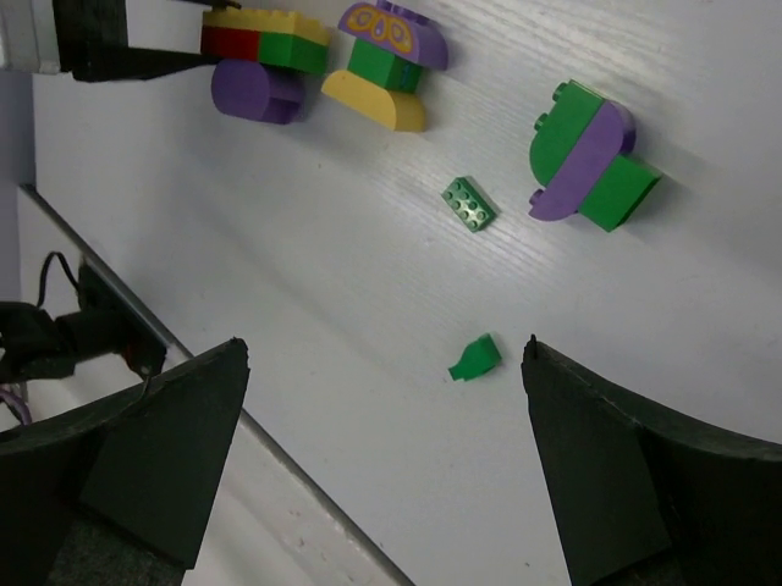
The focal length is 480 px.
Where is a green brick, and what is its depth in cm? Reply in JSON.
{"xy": [373, 64], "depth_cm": 27.9}
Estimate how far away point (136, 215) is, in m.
0.540
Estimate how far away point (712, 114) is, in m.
0.218
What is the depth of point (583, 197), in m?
0.230
